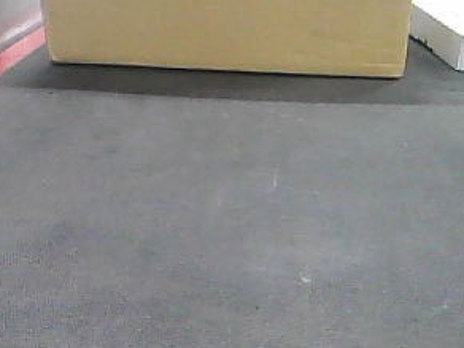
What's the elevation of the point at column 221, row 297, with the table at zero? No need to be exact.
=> It's 0.00 m up.
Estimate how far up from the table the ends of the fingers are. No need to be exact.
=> The tips are 0.16 m up.
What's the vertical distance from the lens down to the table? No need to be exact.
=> It's 0.24 m up.
